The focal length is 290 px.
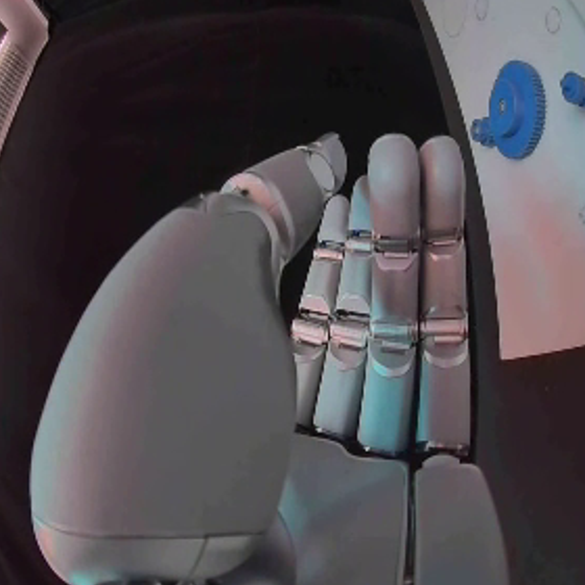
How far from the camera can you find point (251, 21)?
2.145 ft

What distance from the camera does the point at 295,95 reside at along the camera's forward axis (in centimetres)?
60.0

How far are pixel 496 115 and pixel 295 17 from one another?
68.6cm

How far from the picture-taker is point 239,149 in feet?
1.96

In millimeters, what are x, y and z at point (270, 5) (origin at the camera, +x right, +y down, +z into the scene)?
(-45, -666, 656)

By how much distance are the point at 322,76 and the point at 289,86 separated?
84 millimetres

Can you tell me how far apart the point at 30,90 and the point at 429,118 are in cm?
158.3

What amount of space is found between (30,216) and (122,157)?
42.7 cm

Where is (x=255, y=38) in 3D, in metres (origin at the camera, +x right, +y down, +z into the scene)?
(-0.086, -0.549, 0.642)

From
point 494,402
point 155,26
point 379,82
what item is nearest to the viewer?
point 494,402

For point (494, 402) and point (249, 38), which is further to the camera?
point (249, 38)

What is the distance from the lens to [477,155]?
0.822 feet

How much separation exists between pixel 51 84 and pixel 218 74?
2.785 feet

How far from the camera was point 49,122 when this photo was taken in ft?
2.40

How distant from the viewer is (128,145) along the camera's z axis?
0.65 meters

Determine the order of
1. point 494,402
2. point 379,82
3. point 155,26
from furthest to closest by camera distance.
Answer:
point 155,26 → point 379,82 → point 494,402

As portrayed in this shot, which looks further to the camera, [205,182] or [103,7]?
[103,7]

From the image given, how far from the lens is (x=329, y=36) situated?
61.7cm

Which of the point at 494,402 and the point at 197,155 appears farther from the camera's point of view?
the point at 197,155

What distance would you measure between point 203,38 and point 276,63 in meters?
0.26

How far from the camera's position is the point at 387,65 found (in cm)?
58.6

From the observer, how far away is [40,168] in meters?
0.70

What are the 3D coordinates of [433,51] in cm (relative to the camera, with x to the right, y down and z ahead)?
(19.9, -25.3, 30.5)
